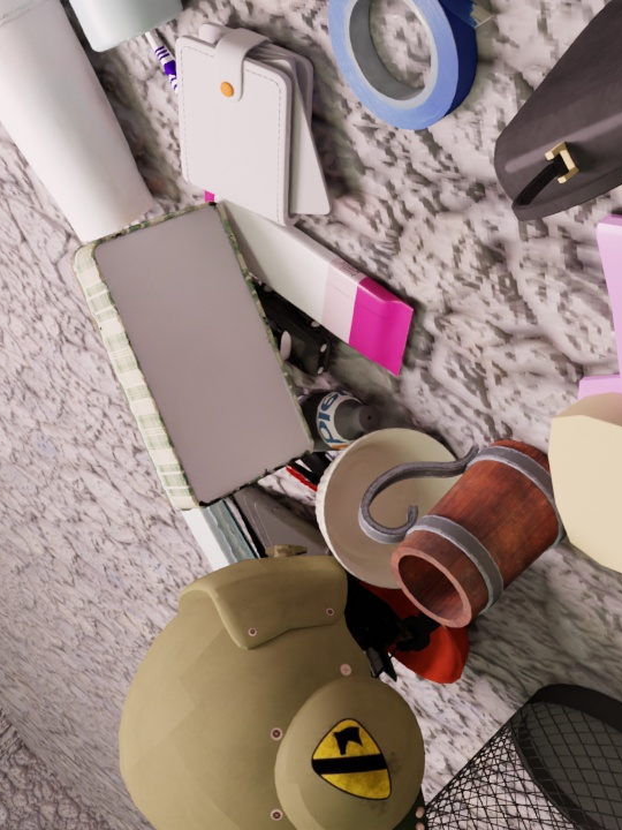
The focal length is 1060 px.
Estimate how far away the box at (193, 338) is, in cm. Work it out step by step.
Edge pixels: (142, 223), (250, 484)
True size: about 20.5 cm
Size in pixels = sqrt((250 - 142)^2 + (484 - 223)^2) = 282 px
Depth = focal length * true size / size in pixels = 1060 * 20.5 / 282 = 77.1 cm
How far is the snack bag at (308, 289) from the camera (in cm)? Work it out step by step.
Edge pixels: (226, 208), (409, 336)
True size: about 16.0 cm
Size in pixels = sqrt((409 - 226)^2 + (336 - 208)^2) = 223 px
Depth = focal length * true size / size in pixels = 1060 * 16.0 / 223 = 76.1 cm
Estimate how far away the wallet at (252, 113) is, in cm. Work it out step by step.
Edge pixels: (254, 32), (256, 214)
True size: about 11.6 cm
Size in pixels = sqrt((256 - 254)^2 + (214 - 32)^2) = 182 px
Depth = focal length * true size / size in pixels = 1060 * 11.6 / 182 = 67.6 cm
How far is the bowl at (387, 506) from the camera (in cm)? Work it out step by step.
Edge pixels: (426, 433), (350, 574)
True size: about 11.9 cm
Size in pixels = sqrt((426 - 350)^2 + (574 - 433)^2) = 160 px
Depth = focal length * true size / size in pixels = 1060 * 11.9 / 160 = 78.8 cm
